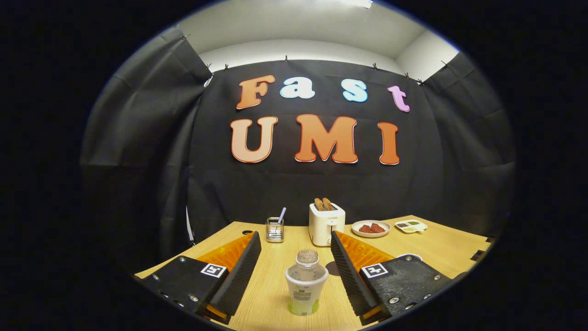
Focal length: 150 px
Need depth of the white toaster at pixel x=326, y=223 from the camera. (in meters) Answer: approx. 0.490 m
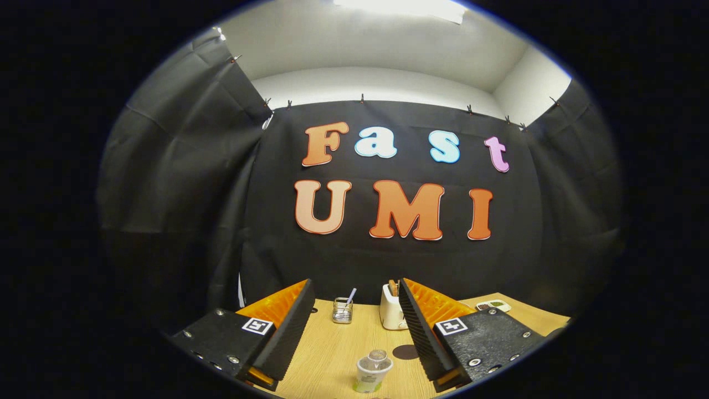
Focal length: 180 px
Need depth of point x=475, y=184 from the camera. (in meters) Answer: approx. 0.826 m
